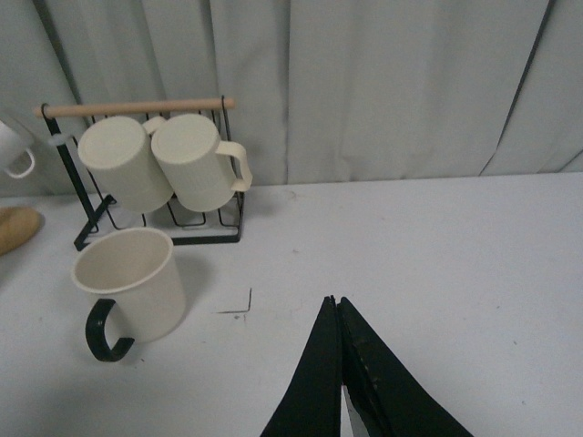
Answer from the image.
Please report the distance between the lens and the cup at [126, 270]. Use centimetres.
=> 39.9
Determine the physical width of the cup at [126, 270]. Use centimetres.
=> 8.2
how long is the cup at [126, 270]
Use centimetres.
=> 11.6
